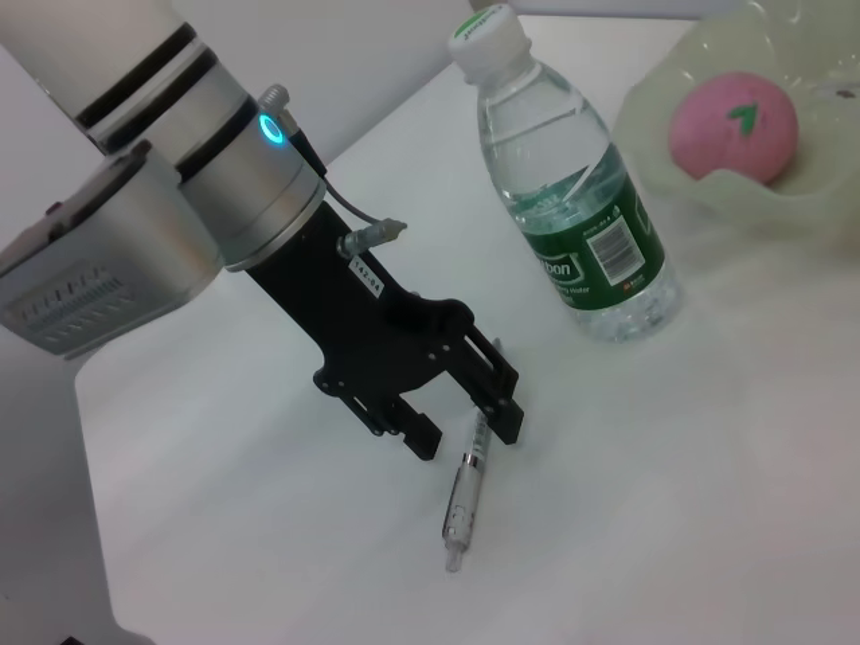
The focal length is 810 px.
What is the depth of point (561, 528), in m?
0.370
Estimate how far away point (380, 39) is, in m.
0.850
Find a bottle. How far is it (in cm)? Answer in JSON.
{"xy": [570, 203], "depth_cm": 37.9}
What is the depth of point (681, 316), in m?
0.426
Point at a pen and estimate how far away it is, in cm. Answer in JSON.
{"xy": [464, 493], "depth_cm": 40.4}
